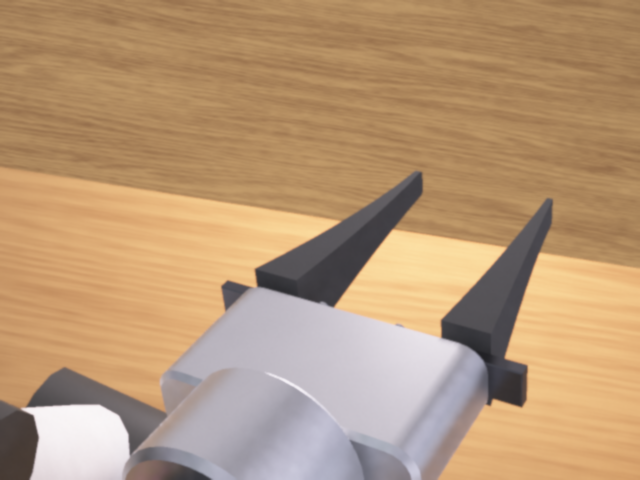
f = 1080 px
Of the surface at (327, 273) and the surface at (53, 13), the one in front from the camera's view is the surface at (327, 273).
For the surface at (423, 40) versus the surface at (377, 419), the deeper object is the surface at (423, 40).
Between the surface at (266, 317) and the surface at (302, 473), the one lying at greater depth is the surface at (266, 317).
